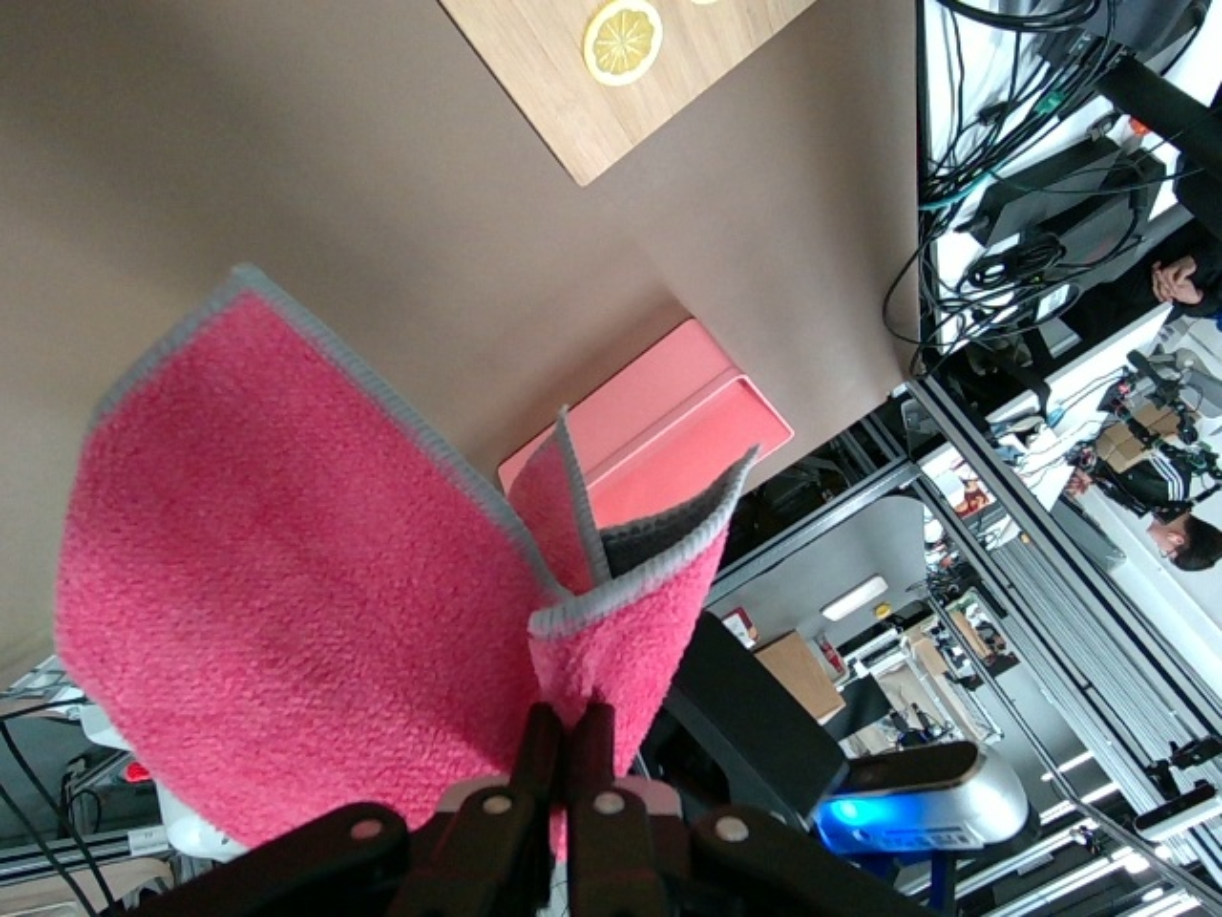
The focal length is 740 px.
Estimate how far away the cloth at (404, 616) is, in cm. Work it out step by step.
Physical size ≈ 14.5 cm
Edges: (73, 490), (655, 711)
Apparent size = √((655 - 73)² + (711 - 490)²) = 623 px
Depth = focal length · physical size / apparent size = 740 · 14.5 / 623 = 17.2 cm
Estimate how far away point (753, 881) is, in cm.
9.9
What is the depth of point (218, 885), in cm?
9.6
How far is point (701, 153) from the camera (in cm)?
60.8
